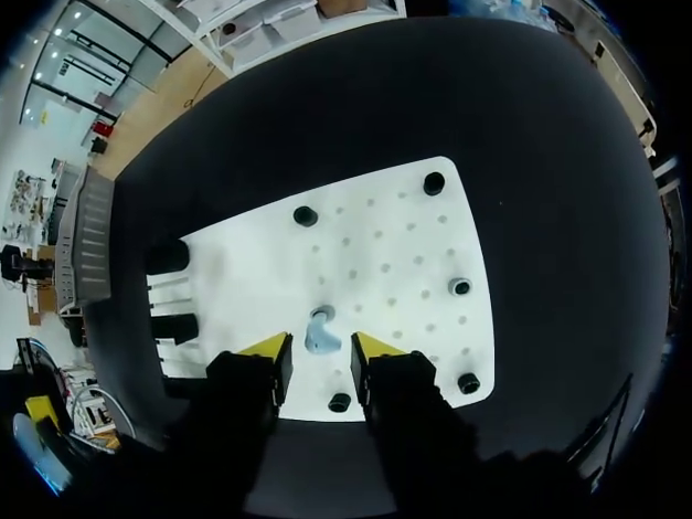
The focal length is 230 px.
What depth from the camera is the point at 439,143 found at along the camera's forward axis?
0.135 metres

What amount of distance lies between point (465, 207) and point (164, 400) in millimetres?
360

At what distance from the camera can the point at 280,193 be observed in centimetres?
15.8

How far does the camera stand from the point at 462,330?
0.395 feet

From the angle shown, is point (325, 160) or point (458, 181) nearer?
point (458, 181)

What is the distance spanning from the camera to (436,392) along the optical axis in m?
0.068

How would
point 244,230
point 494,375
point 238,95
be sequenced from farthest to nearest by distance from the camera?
point 238,95
point 244,230
point 494,375

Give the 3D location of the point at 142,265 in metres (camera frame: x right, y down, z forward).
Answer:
(-0.237, 0.010, 0.197)

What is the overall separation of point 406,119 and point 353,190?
0.069 meters

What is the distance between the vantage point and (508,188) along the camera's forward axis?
0.402ft

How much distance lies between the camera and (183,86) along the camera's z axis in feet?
4.378

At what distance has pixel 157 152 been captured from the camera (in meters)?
0.210

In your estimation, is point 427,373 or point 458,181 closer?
point 427,373

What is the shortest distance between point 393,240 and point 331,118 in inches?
4.10

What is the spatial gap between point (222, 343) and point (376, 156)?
0.179 m

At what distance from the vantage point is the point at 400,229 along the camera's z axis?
5.21 inches

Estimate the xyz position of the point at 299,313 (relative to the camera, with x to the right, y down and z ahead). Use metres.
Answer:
(-0.029, 0.034, 0.142)
